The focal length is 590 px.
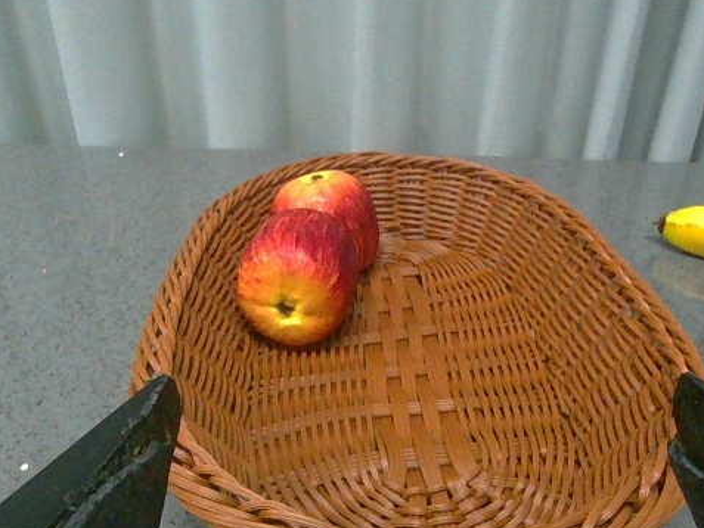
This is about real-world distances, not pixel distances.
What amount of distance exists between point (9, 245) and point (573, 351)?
0.42 meters

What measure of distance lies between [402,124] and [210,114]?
21.2 centimetres

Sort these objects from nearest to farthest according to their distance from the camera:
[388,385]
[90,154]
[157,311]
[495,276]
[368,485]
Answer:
1. [368,485]
2. [157,311]
3. [388,385]
4. [495,276]
5. [90,154]

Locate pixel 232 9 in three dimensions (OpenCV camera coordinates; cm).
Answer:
(-12.2, -26.0, 60.0)

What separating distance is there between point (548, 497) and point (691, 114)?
542 mm

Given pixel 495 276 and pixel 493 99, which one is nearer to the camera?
pixel 495 276

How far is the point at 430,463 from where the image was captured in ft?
0.85

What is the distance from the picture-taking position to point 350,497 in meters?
0.24

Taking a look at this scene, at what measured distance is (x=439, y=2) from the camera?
611 millimetres

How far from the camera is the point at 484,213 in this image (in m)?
0.42

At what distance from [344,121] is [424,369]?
15.95 inches

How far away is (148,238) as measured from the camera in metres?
0.47

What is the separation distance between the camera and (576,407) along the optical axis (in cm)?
28.1

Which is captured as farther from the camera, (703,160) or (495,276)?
(703,160)

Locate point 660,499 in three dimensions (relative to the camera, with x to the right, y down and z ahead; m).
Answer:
(0.094, 0.072, 0.177)

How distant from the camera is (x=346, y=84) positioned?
0.63 metres

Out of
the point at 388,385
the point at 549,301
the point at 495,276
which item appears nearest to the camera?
the point at 388,385

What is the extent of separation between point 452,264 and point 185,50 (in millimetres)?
415

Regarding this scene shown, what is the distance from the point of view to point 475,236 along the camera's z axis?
16.56 inches

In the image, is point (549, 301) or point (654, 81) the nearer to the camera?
point (549, 301)

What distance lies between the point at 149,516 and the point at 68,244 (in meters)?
0.42

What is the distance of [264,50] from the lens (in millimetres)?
632

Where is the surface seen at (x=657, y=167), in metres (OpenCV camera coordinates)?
(0.332, -0.105, 0.629)
